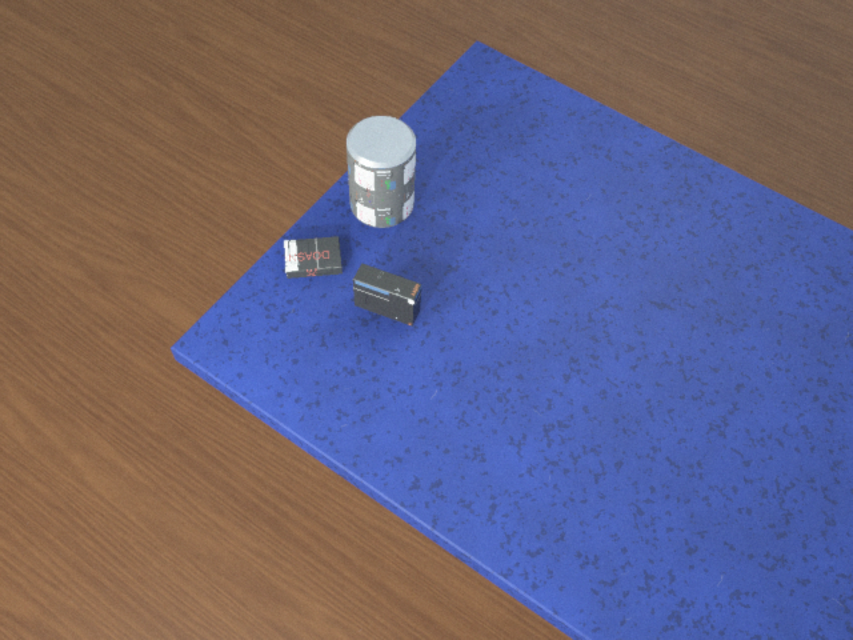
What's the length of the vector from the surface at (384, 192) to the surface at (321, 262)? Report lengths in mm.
102
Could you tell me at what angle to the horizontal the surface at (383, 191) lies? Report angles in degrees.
90
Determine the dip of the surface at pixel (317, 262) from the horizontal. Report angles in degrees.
1
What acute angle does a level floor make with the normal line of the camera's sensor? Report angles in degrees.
59
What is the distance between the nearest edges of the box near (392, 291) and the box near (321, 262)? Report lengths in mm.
30
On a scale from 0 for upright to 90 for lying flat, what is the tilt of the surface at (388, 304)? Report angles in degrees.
0
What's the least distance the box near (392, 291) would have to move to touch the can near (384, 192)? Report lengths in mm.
83
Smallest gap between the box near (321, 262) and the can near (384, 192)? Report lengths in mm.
36
